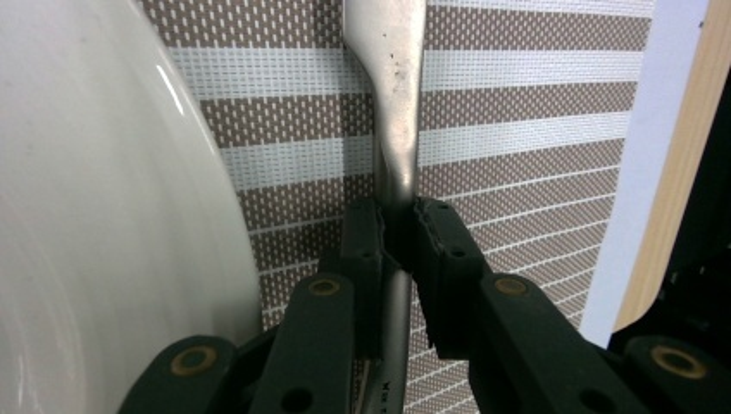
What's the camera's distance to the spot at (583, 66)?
It's roughly 5.3 inches from the lens.
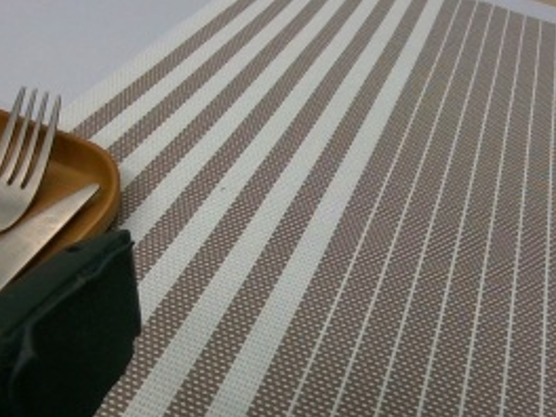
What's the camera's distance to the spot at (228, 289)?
It's roughly 6.7 inches from the lens.
